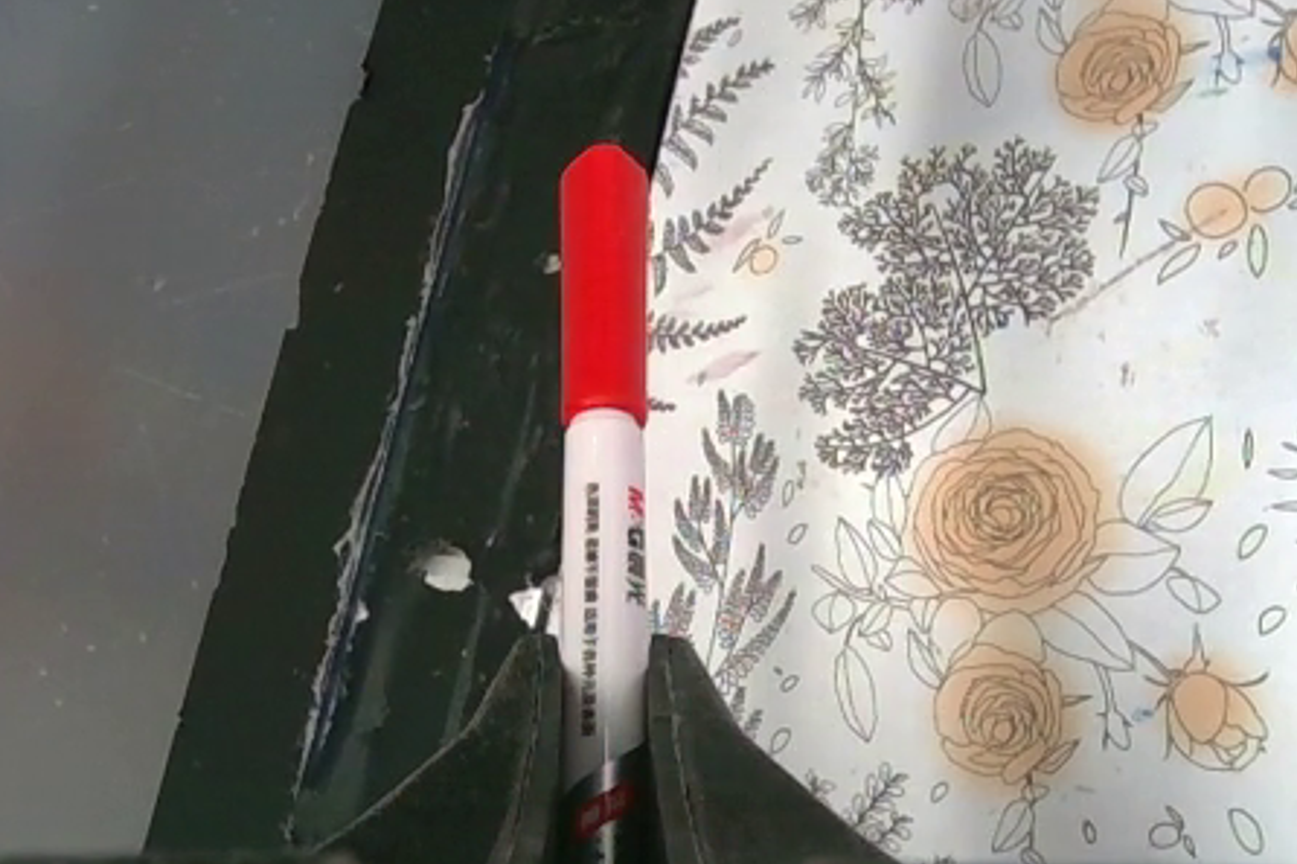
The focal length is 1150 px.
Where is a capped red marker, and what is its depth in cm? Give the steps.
Position in the image: (600, 391)
Edge pixels: (562, 285), (644, 285)
Apparent size = 644 - 562 = 82 px
Real size ≈ 1.1 cm
Distance from the camera = focal length × real size / apparent size = 1150 × 1.1 / 82 = 15.4 cm
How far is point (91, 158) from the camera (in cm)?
44.7
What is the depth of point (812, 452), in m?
0.27
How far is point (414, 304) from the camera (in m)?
0.34
